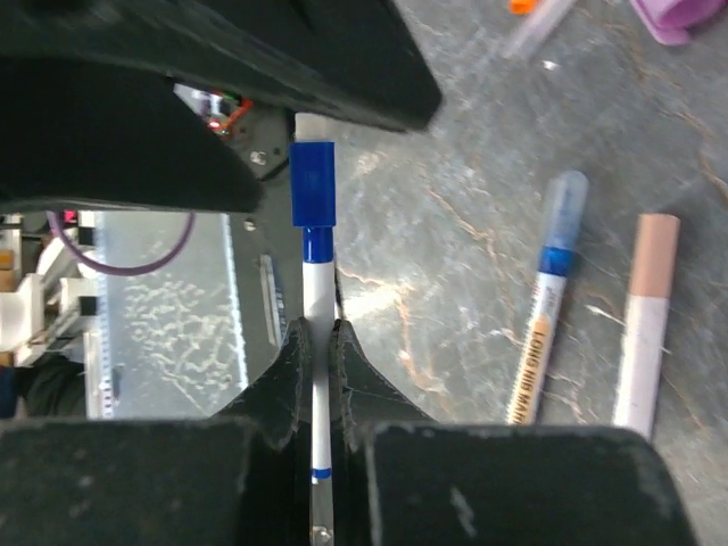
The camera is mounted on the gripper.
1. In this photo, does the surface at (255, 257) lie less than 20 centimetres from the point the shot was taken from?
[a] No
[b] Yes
[a]
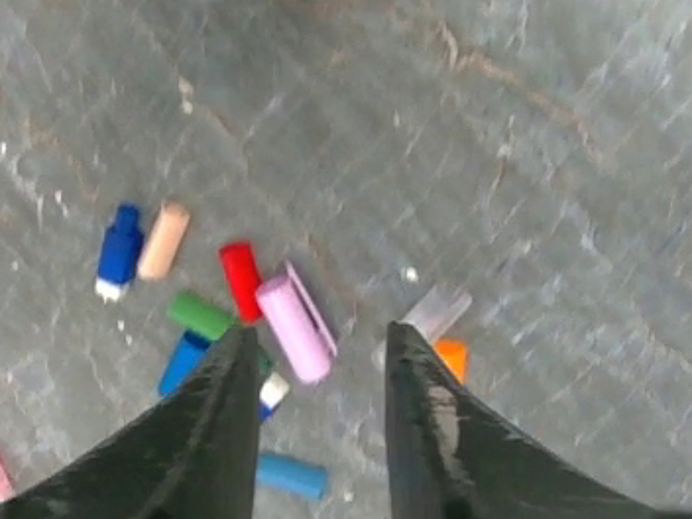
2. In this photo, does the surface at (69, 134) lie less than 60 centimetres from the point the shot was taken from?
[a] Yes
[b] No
[a]
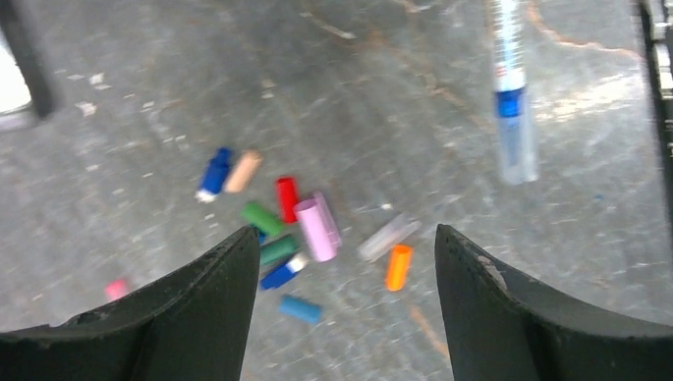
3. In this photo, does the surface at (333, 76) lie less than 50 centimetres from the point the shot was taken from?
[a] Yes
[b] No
[a]
